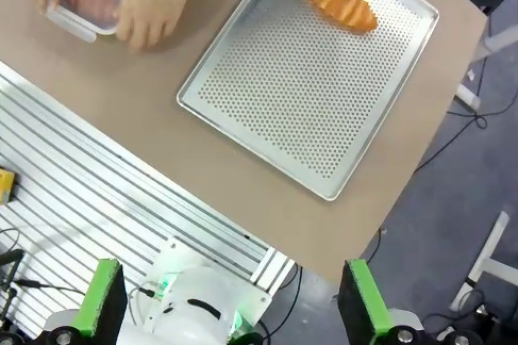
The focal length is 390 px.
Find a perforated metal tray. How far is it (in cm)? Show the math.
Position in the image: (301, 89)
Endpoints: (236, 9), (389, 108)
Size in pixels = sqrt((389 - 236)^2 + (108 - 9)^2) = 182 px
True size ≈ 30.6 cm
Distance = focal length * true size / size in pixels = 390 * 30.6 / 182 = 65.6 cm
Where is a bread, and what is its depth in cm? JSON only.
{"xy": [94, 1], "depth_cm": 58.8}
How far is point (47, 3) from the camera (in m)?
0.555
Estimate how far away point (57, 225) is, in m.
0.768
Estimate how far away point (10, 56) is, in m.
0.637
